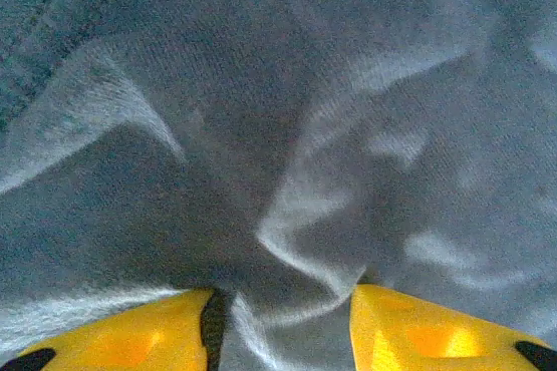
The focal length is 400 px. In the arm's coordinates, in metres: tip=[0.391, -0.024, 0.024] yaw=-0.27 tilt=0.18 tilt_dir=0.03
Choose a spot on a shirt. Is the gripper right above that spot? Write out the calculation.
Shirt: pixel (297, 259)
Going straight down, the gripper lands at: (283, 302)
Gap right in the image ≈ 0.004 m
Gap up in the image ≈ 0.012 m
Image right, in the arm's axes = (cos(yaw), sin(yaw)) = (cos(-0.27), sin(-0.27)) = (0.964, -0.267)
Image up, in the arm's axes = (-sin(yaw), cos(yaw)) = (0.267, 0.964)
Move = gap right × image right + gap up × image up = 0.004 × (0.964, -0.267) + 0.012 × (0.267, 0.964) = (0.007, 0.011) m
New position = tip + move = (0.391, -0.024) + (0.007, 0.011) = (0.398, -0.013) m
Length of the move = √(0.007² + 0.011²) = 0.013 m
Lined up (within 0.02 m)? 0.013 < 0.02, so yes
